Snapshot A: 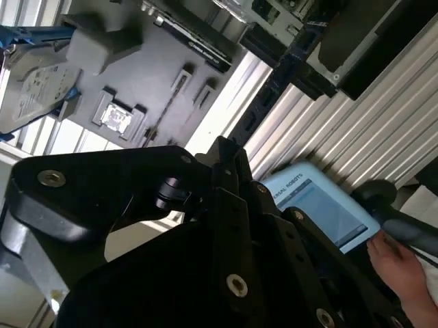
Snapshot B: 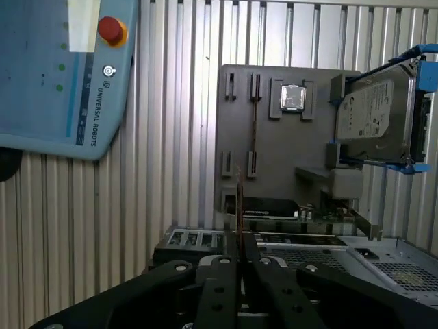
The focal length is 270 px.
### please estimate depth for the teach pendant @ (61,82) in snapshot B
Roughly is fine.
36 cm.

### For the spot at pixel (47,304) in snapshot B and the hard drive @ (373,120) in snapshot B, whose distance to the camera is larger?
The spot at pixel (47,304) in snapshot B.

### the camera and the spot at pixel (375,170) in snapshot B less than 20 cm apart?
No.

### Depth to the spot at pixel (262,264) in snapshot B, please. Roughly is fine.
12 cm.

